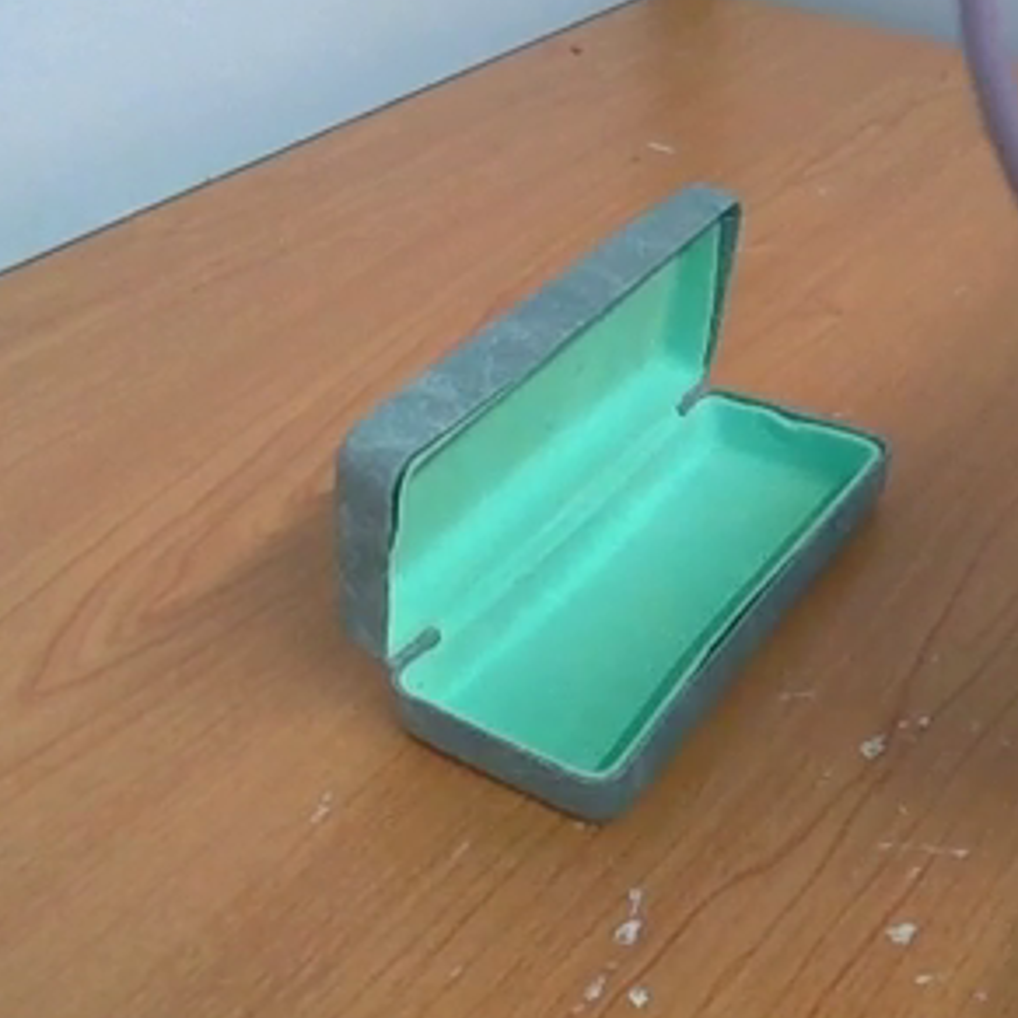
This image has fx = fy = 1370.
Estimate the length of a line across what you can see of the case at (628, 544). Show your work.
Real size ≈ 10.3 cm
Opposite edges: (477, 333), (725, 680)
Apparent size = √((725 − 477)² + (680 − 333)²) = 427 px
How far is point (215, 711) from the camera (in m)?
0.343
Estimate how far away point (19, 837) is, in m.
0.311
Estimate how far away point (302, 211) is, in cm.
55.8
